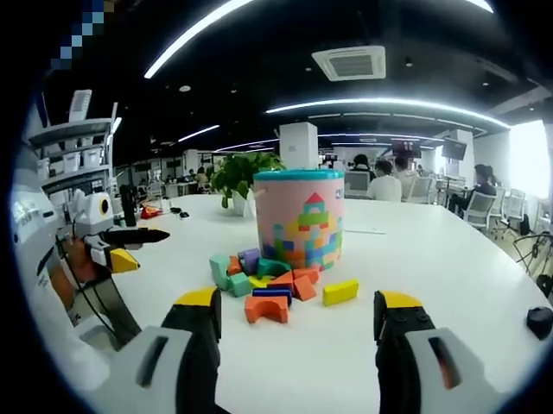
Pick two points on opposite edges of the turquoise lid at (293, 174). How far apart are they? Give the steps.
True span ≈ 17.6 cm
Endpoints: (254, 175), (343, 173)
Span in the image = √((343 - 254)² + (175 - 173)²) = 89 px
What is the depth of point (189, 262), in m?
0.40
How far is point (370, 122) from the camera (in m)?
4.98
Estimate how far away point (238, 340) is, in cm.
19.1
